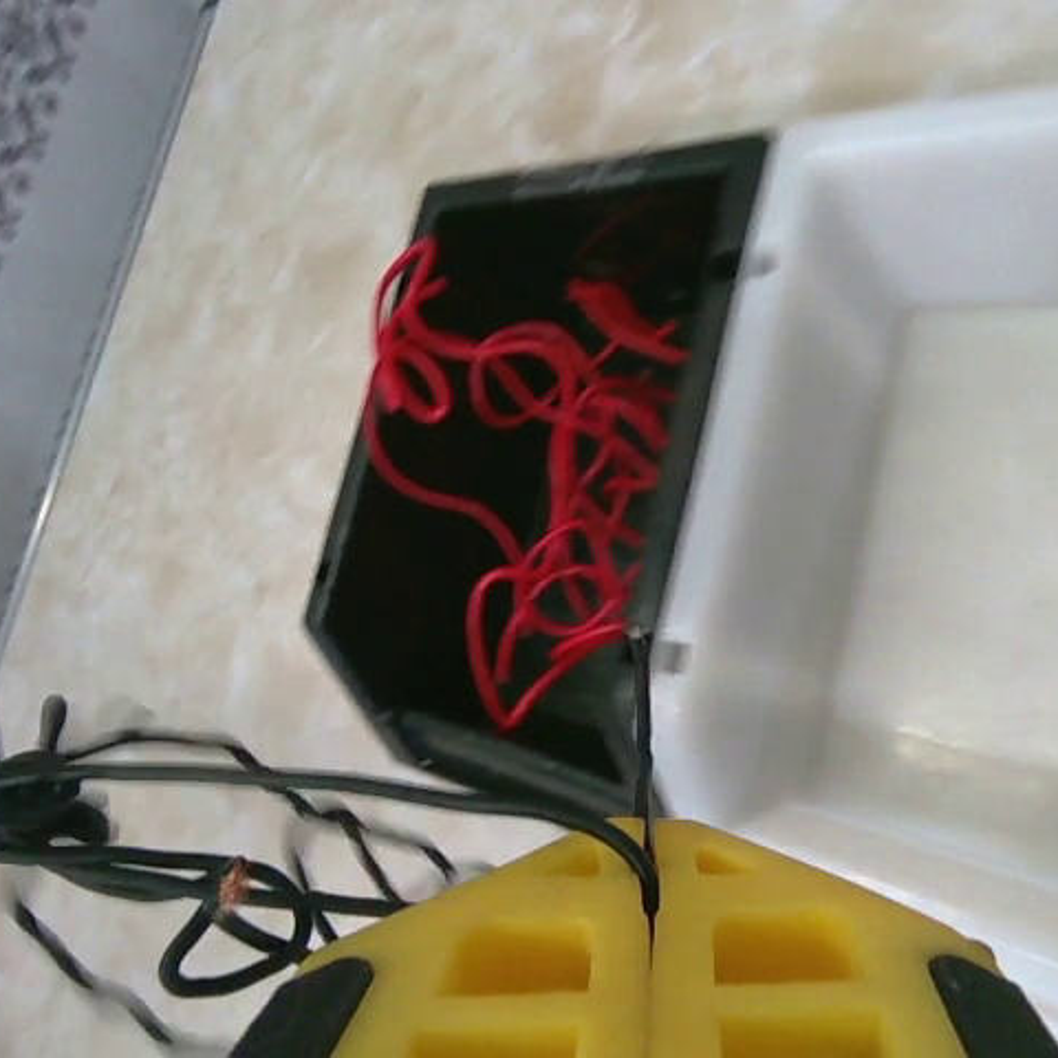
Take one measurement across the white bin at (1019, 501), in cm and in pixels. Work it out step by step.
Real size ≈ 16.8 cm
Opposite edges: (999, 98), (999, 953)
Apparent size = 953 − 98 = 855 px
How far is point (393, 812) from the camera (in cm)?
32.4
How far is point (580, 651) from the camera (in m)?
0.24
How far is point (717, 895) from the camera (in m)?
0.07
